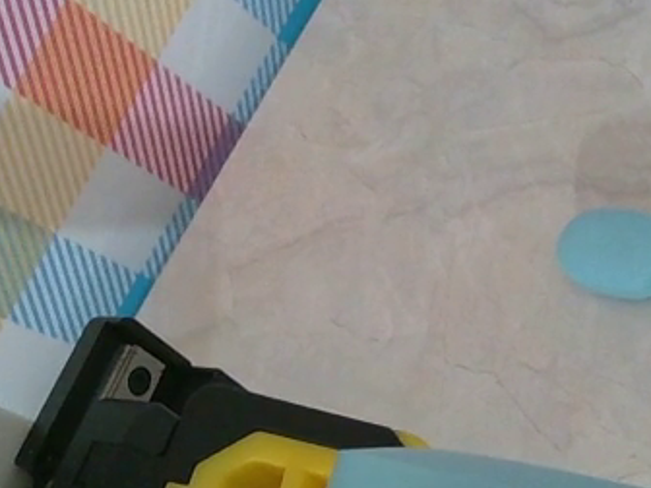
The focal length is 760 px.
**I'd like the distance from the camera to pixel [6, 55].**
24.9 inches.

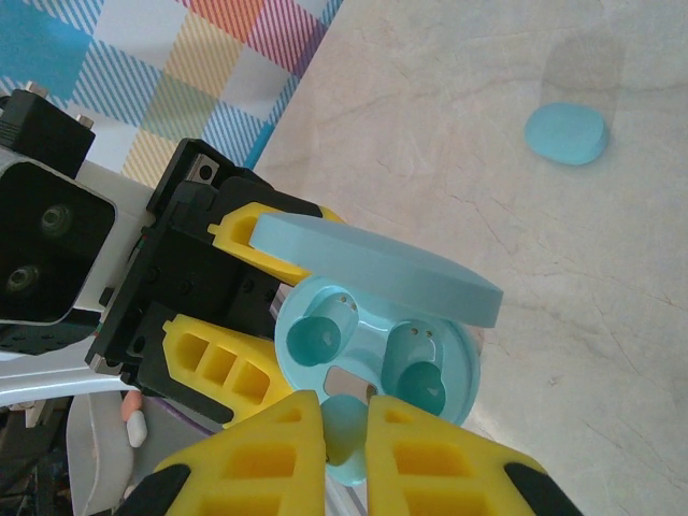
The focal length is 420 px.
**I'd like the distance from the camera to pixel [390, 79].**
19.4 inches.

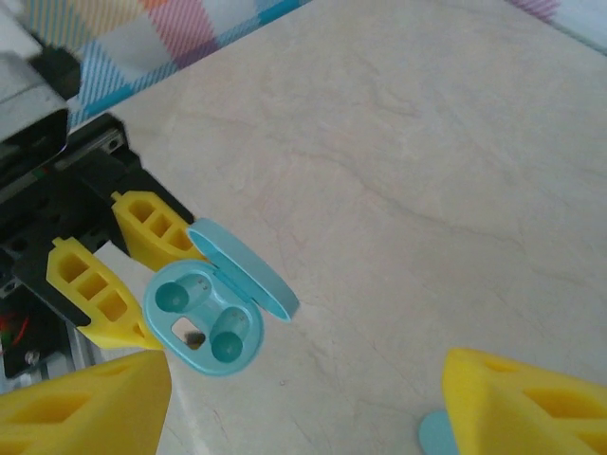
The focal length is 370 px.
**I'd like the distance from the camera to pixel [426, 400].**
12.8 inches.

